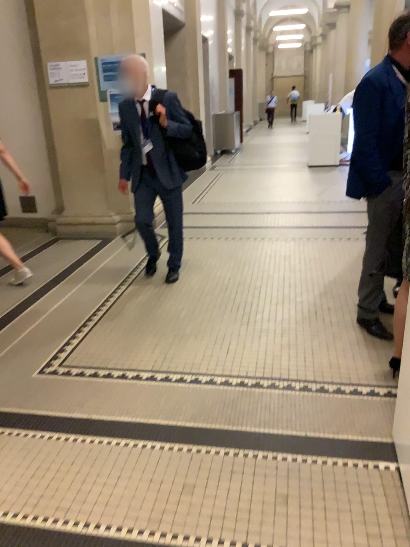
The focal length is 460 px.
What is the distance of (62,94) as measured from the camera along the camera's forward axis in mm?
4762

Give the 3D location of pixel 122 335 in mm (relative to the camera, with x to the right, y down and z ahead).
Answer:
(-528, 436, 2930)

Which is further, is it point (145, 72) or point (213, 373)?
point (145, 72)

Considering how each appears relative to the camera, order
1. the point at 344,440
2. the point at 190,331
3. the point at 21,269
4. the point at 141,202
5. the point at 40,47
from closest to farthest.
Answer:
the point at 344,440
the point at 190,331
the point at 141,202
the point at 21,269
the point at 40,47

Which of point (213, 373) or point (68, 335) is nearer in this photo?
point (213, 373)

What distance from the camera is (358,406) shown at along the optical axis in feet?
7.15

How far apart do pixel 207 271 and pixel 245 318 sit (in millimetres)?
927

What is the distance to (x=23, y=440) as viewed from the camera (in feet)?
6.76

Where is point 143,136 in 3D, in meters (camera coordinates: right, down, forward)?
(-0.45, -0.97, 3.38)

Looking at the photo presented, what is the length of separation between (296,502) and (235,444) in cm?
37

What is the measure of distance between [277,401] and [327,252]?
2378mm

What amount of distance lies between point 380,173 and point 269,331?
115 centimetres

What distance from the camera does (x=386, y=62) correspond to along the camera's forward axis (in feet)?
8.38

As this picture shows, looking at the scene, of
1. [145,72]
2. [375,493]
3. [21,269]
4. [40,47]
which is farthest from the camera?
[40,47]

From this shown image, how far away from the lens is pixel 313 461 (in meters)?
1.85

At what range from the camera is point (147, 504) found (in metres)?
1.69

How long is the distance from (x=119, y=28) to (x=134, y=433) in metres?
4.15

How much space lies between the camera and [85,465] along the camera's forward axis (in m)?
1.89

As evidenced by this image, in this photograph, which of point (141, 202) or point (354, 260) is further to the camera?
point (354, 260)

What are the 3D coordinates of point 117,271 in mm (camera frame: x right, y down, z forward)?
(-761, 34, 4016)

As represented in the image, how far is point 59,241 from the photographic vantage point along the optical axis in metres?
4.95

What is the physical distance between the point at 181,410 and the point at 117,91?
3232 mm

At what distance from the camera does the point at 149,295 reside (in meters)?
3.52
